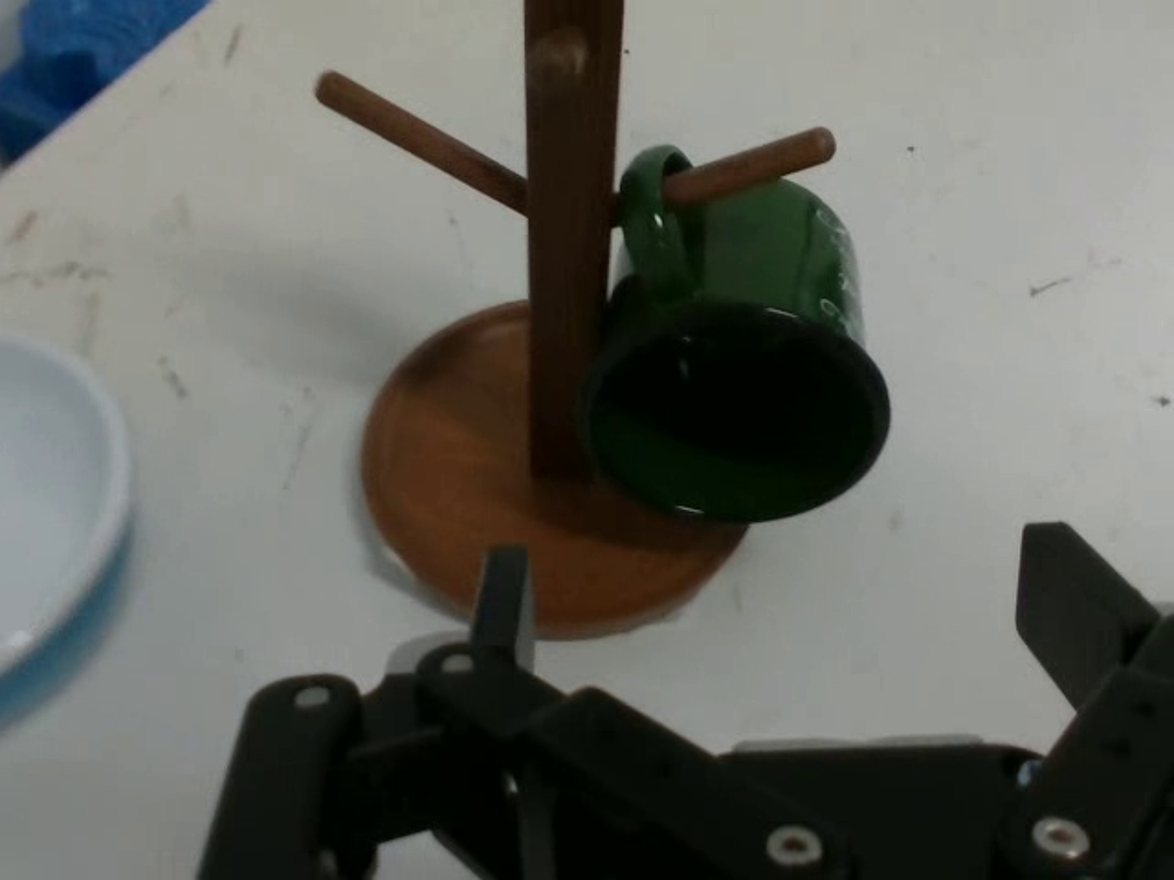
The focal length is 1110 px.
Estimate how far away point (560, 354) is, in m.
0.345
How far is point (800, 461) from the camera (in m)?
0.339
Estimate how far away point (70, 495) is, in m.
0.371
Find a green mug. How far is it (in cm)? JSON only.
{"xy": [736, 398], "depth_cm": 36.6}
